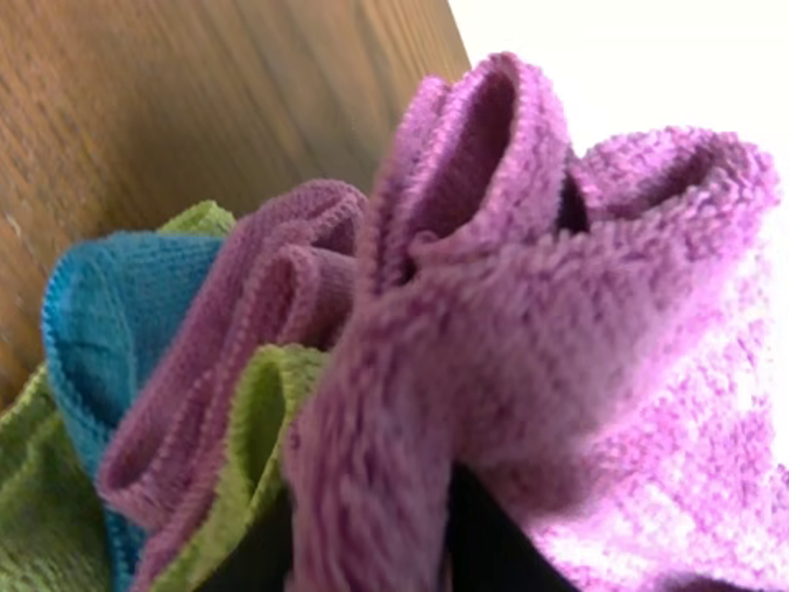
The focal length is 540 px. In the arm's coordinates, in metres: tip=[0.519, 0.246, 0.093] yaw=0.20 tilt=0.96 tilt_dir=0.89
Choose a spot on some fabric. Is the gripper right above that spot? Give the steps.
Fabric: pixel (10, 535)
Spot straight below the gripper: (127, 425)
Error right in the image ~ -0.038 m
Error up in the image ~ -0.016 m
Image right, in the arm's axes = (cos(yaw), sin(yaw)) = (cos(0.20), sin(0.20)) = (0.980, 0.199)
Image up, in the arm's axes = (-sin(yaw), cos(yaw)) = (-0.199, 0.980)
Move = error right * image right + error up * image up = -0.038 * (0.980, 0.199) + (-0.016) * (-0.199, 0.980) = (-0.034, -0.023) m
Goal = tip + move = (0.519, 0.246) + (-0.034, -0.023) = (0.485, 0.223) m
Distance to move = sqrt((-0.034)**2 + (-0.023)**2) = 0.041 m
Lined up (within 0.02 m)? 0.041 >= 0.02, so no
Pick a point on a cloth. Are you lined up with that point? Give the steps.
Cloth: pixel (127, 278)
Spot straight below the gripper: (127, 425)
Error right in the image ~ -0.024 m
Error up in the image ~ 0.039 m
Image right, in the arm's axes = (cos(yaw), sin(yaw)) = (cos(0.20), sin(0.20)) = (0.980, 0.199)
Image up, in the arm's axes = (-sin(yaw), cos(yaw)) = (-0.199, 0.980)
Move = error right * image right + error up * image up = -0.024 * (0.980, 0.199) + 0.039 * (-0.199, 0.980) = (-0.031, 0.033) m
Goal = tip + move = (0.519, 0.246) + (-0.031, 0.033) = (0.488, 0.279) m
Distance to move = sqrt((-0.031)**2 + 0.033**2) = 0.045 m
Lined up (within 0.02 m)? 0.045 >= 0.02, so no
